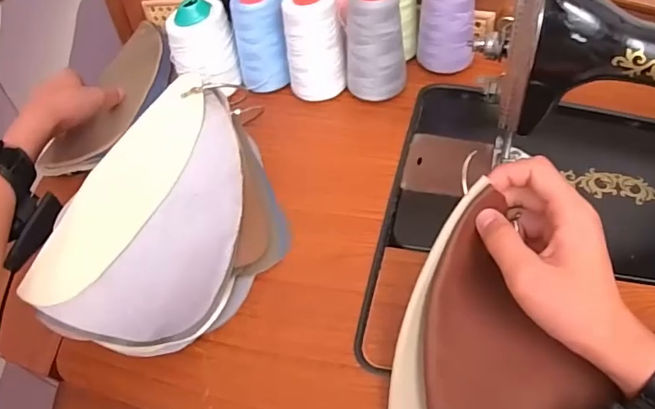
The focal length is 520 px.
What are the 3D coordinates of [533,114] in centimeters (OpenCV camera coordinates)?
(13.8, -6.4, 33.3)

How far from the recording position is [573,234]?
0.904 ft

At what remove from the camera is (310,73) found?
45.8cm

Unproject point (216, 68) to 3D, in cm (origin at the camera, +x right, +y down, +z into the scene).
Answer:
(-11.2, -12.9, 48.4)

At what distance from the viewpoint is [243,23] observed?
0.451 metres

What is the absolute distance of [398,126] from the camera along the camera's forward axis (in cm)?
46.0

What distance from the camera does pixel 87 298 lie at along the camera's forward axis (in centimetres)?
33.2

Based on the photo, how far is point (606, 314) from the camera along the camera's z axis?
265 millimetres

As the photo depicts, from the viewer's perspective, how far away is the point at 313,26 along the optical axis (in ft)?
1.410

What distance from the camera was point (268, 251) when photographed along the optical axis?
386 millimetres

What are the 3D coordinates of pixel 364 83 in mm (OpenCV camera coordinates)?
(31, -109, 462)

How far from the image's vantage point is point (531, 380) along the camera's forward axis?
0.937 ft
